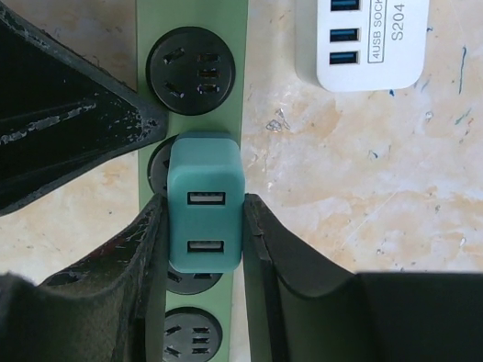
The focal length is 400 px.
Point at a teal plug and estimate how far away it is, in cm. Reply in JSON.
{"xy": [202, 171], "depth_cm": 12.9}
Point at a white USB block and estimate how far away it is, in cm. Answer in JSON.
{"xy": [365, 23], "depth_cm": 16.5}
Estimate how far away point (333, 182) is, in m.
0.218
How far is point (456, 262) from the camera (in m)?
0.241
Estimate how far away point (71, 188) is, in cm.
20.6
